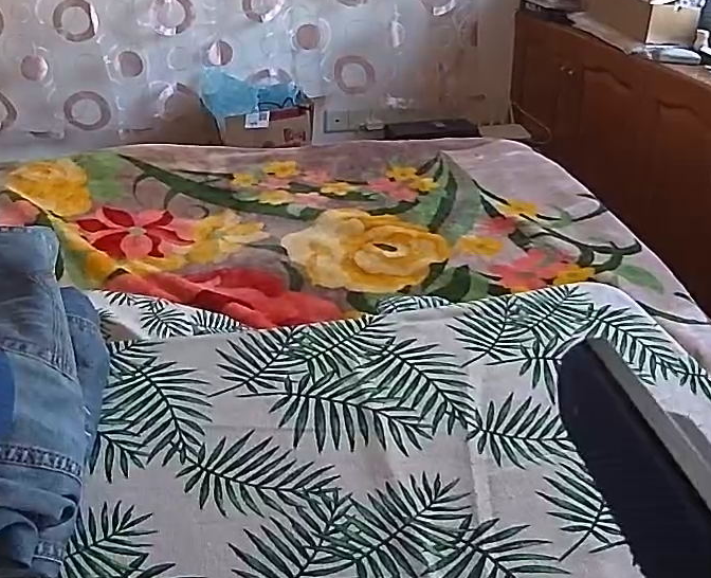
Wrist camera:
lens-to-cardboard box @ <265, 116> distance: 1.93m
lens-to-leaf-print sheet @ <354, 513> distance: 0.40m
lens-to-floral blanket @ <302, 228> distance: 1.24m
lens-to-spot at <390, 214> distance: 1.30m
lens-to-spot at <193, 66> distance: 1.97m
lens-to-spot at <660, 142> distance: 1.64m
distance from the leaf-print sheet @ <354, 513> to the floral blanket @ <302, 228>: 0.89m
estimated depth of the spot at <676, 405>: 0.49m
